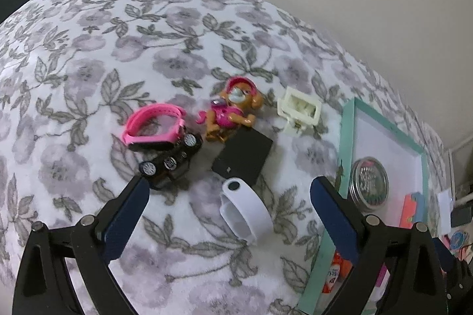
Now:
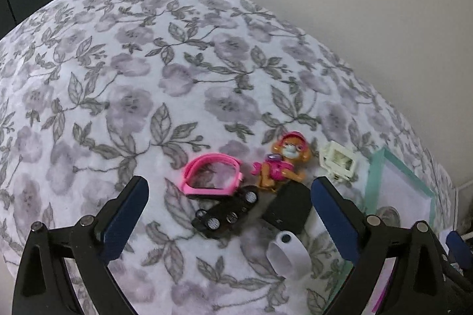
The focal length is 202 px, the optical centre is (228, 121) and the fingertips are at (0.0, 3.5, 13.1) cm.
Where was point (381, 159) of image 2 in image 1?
[354, 112]
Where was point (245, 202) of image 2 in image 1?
[184, 146]
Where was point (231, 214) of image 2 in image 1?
[169, 160]
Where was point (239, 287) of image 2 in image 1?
[194, 253]
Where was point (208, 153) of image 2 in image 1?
[151, 105]
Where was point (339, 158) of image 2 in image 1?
[301, 107]
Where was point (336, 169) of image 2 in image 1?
[296, 115]
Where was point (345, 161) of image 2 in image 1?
[309, 111]
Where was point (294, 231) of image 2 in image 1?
[248, 181]
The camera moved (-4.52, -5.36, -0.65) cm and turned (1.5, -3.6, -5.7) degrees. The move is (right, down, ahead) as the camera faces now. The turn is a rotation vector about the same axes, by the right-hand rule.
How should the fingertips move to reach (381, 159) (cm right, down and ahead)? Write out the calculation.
In image 1: (354, 112)
Lens distortion: too large to triangulate
Estimated depth ≈ 24.4 cm
Right of the camera ≈ 23.7 cm
Down from the camera ≈ 5.9 cm
From the fingertips = (right, down, depth) − fingertips = (23.7, 5.9, 24.4) − (0.0, 3.5, 13.1) = (23.7, 2.4, 11.3) cm
Would closing now pinch that exact spot? no
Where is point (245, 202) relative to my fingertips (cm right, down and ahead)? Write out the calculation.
In image 1: (184, 146)
Lens distortion: too large to triangulate
Estimated depth ≈ 18.1 cm
Right of the camera ≈ 1.6 cm
Down from the camera ≈ 7.7 cm
From the fingertips = (right, down, depth) − fingertips = (1.6, 7.7, 18.1) − (0.0, 3.5, 13.1) = (1.6, 4.2, 5.0) cm
Would closing now pinch that exact spot? no
